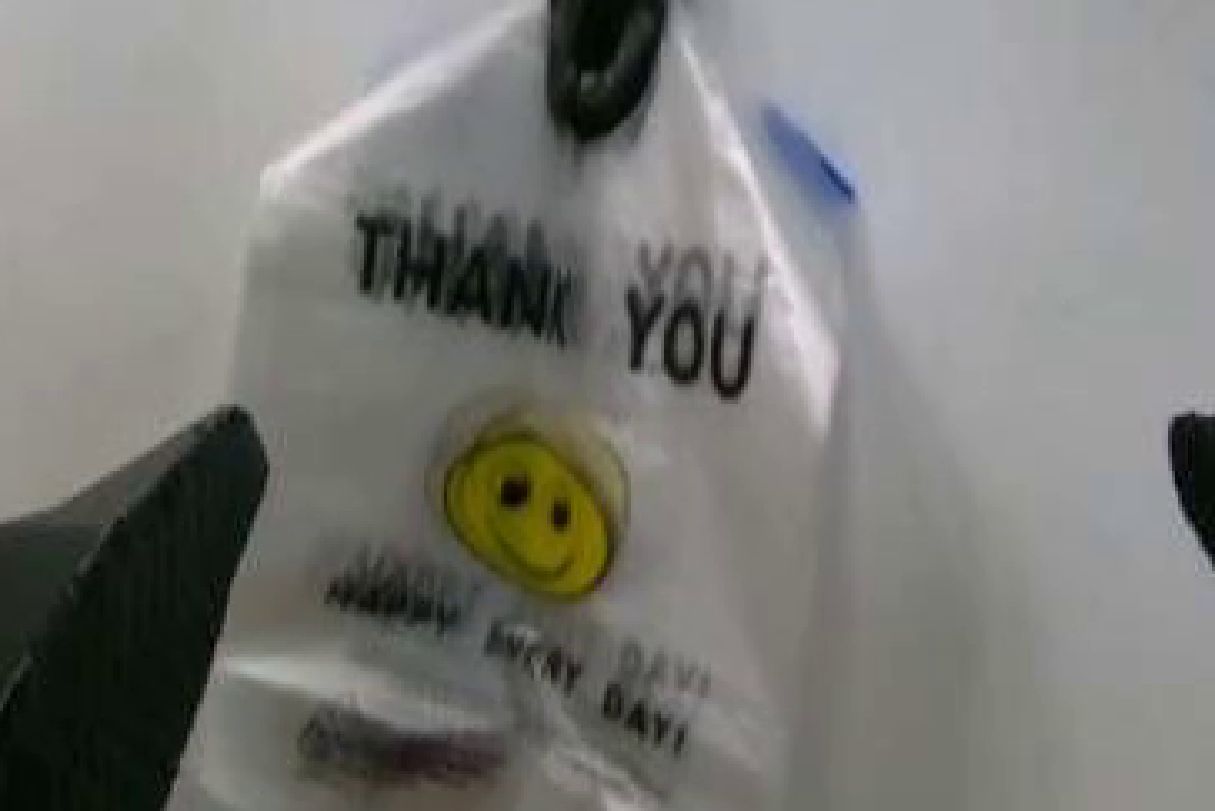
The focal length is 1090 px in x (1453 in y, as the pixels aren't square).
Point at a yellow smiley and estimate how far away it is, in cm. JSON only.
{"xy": [535, 485], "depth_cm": 57.5}
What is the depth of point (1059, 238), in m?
0.514
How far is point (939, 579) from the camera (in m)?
0.539
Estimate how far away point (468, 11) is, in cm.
60.5
